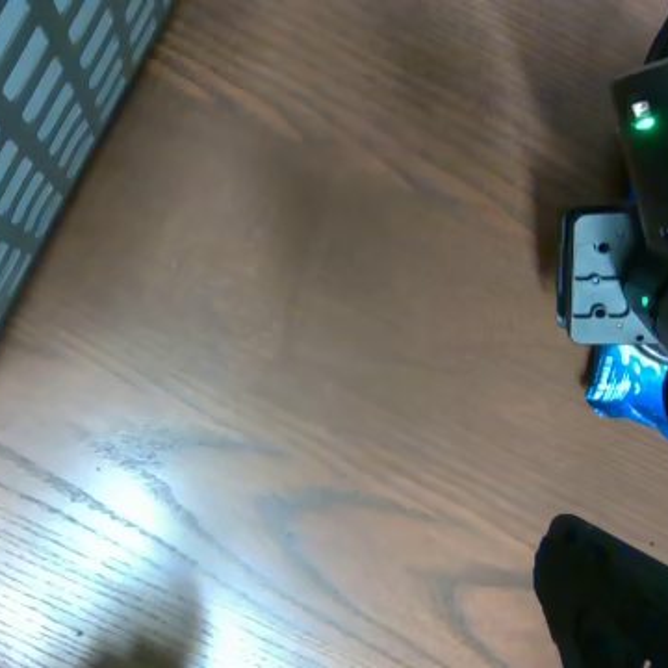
Would the blue packet remain out ahead of the end effector after it moves 0.1 m forward?

yes

Does aligning the hand with the blue packet involve moving right?

yes

